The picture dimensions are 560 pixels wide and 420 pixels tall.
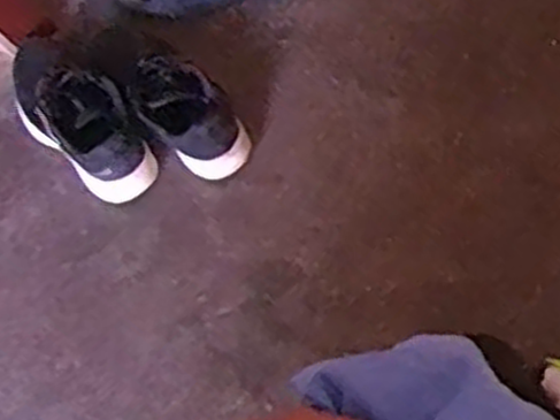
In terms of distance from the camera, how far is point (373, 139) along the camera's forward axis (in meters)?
1.14

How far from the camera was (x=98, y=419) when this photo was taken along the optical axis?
100.1 cm

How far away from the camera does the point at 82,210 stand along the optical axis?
1.10 metres

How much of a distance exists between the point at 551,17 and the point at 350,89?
0.29m

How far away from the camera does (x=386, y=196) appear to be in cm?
110.2

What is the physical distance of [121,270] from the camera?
42.40 inches

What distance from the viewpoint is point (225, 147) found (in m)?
1.10

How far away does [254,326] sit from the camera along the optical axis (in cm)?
104.2

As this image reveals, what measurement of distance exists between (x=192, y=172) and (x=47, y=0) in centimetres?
37.1

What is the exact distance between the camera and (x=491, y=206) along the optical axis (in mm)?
1078

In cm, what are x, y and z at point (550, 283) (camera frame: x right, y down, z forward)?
(31.0, 8.4, 104.1)

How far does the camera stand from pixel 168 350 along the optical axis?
1.02 metres

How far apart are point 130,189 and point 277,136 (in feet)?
0.64

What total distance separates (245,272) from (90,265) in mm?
181

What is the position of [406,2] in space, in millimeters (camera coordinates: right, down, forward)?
(169, -276, 1202)

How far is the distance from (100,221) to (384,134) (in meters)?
0.36

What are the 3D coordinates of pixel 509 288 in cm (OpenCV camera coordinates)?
(26.4, 8.9, 104.4)
